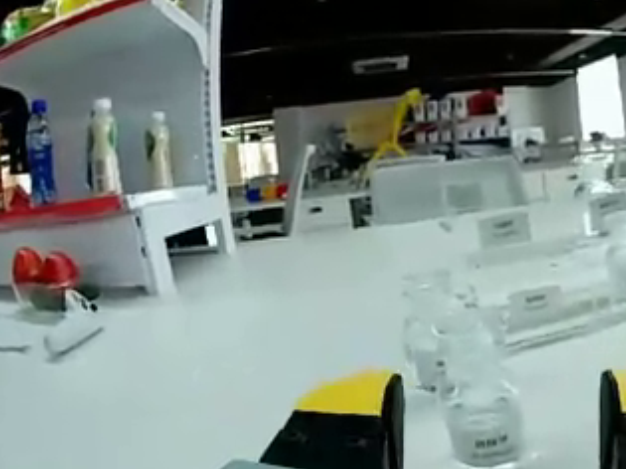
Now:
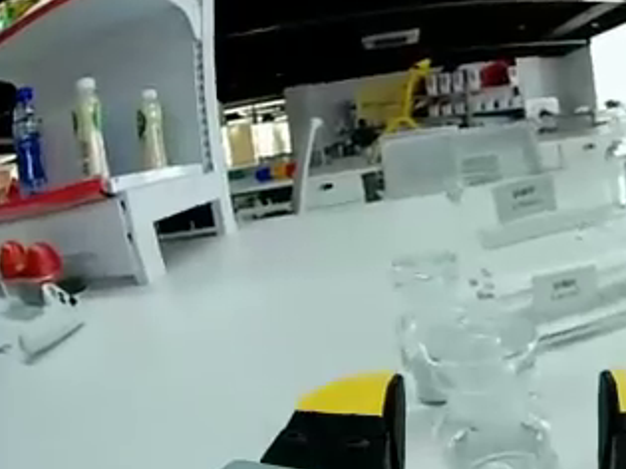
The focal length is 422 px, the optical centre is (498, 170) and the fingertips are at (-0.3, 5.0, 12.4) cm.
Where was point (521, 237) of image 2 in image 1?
[502, 261]
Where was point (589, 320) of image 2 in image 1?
[552, 330]
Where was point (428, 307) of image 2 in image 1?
[426, 312]
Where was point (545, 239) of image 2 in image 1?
[521, 263]
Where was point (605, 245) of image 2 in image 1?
[571, 269]
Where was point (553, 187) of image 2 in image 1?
[528, 222]
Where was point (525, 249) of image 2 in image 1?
[504, 270]
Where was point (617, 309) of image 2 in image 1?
[577, 321]
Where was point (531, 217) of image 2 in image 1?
[509, 246]
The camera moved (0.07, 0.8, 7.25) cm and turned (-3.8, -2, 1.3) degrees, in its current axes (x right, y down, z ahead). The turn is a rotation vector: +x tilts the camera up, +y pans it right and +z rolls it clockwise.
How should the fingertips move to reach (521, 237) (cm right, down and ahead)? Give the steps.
Same point in image 1: (502, 261)
Lens distortion: small
With the camera's turn undone = (502, 261) rotated by (3.8, 2, -1.3) degrees = (518, 232)
Shift in y = 232 - 237 = -5 px, too small to triangulate
Depth ≈ 31.2 cm
Right of the camera = (x - centre x) × depth / focal length = (521 - 498) × 31.2 / 422 = 1.7 cm
Down from the camera = (y - centre y) × depth / focal length = (237 - 170) × 31.2 / 422 = 5.0 cm
Offset = (right, down, depth) - fingertips = (1.7, 5.0, 31.2) - (-0.3, 5.0, 12.4) = (2.0, 0.0, 18.8) cm
Between the fingers? no
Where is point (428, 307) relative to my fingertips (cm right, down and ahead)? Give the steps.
Same point in image 1: (426, 312)
Lens distortion: too large to triangulate
Depth ≈ 21.2 cm
Right of the camera ≈ -3.7 cm
Down from the camera ≈ 7.2 cm
Offset = (right, down, depth) - fingertips = (-3.7, 7.2, 21.2) - (-0.3, 5.0, 12.4) = (-3.4, 2.2, 8.8) cm
Between the fingers? no
